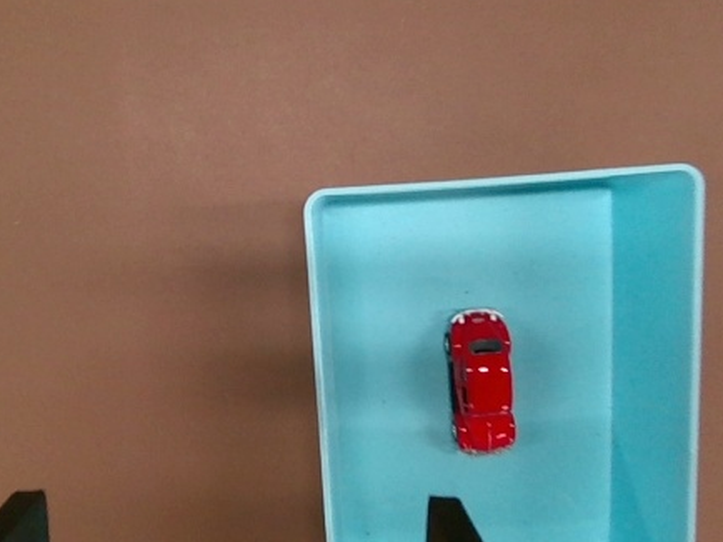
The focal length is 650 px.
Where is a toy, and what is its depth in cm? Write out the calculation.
Location: (483, 379)
Edge pixels: (476, 310), (486, 453)
Apparent size = √((486 − 476)² + (453 − 310)²) = 143 px
Actual size ≈ 10.8 cm
Depth = focal length × actual size / apparent size = 650 × 10.8 / 143 = 49.1 cm
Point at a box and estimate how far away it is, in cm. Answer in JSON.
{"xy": [655, 374], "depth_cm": 44.0}
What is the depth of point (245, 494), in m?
0.530
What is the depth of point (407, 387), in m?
0.511
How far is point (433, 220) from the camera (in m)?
0.491
